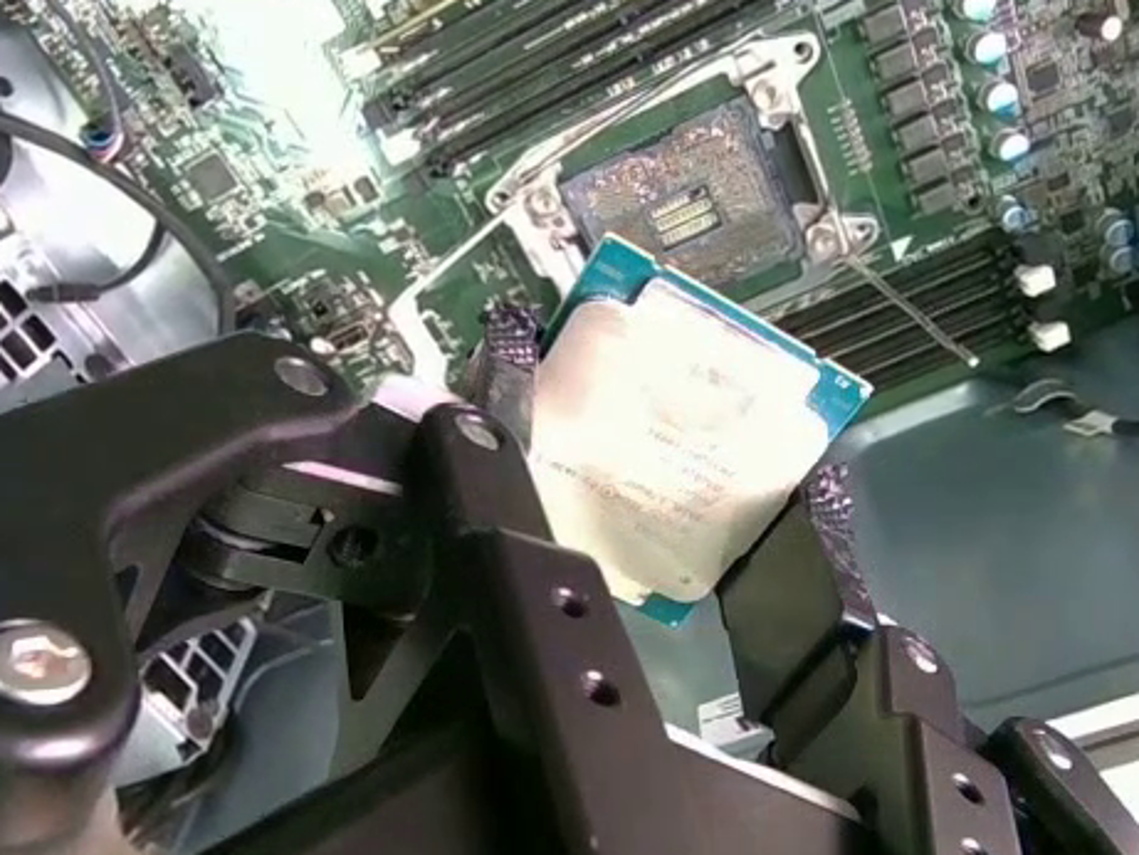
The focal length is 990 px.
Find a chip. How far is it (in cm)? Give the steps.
Position in the image: (693, 436)
Endpoints: (536, 365), (777, 510)
Apparent size = √((777 − 536)² + (510 − 365)²) = 281 px
Actual size ≈ 4.3 cm
Distance from the camera = focal length × actual size / apparent size = 990 × 4.3 / 281 = 15.1 cm
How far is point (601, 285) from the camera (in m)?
0.14
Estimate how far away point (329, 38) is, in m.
0.27
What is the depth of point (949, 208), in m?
0.29
